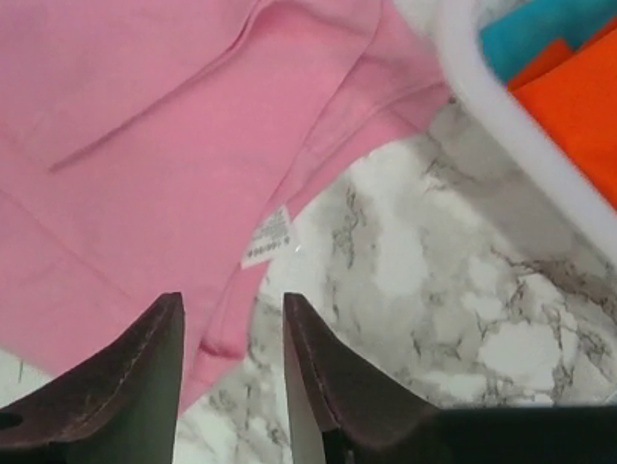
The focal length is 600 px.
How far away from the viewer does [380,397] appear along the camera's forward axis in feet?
0.276

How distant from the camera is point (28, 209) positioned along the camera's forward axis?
270mm

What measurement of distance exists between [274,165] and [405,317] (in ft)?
0.377

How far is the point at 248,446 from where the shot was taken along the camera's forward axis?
332 mm

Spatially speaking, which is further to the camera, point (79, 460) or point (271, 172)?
point (271, 172)

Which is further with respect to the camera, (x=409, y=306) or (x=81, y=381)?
(x=409, y=306)

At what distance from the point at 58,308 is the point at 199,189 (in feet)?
0.297

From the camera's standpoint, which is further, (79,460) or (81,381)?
(81,381)

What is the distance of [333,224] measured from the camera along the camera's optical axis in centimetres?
31.3

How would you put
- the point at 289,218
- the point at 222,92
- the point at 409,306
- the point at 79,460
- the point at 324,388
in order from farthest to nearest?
the point at 409,306, the point at 289,218, the point at 222,92, the point at 324,388, the point at 79,460

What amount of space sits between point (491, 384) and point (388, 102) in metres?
0.180

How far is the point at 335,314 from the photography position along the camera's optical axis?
326 mm

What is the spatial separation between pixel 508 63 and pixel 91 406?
27.6 centimetres

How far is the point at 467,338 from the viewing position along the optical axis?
351 millimetres

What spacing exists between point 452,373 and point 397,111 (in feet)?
0.512

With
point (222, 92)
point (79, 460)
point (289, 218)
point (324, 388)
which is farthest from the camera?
point (289, 218)

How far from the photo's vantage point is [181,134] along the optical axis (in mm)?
281

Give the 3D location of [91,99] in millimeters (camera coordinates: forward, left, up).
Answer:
(266, 100, 61)

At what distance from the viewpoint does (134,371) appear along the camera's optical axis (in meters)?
0.092

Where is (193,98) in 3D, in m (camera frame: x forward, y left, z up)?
(0.278, 0.054, 0.063)

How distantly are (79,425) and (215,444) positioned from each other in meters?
0.274

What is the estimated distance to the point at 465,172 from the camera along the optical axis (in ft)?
1.067

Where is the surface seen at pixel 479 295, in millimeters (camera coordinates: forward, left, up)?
(346, -96, -36)
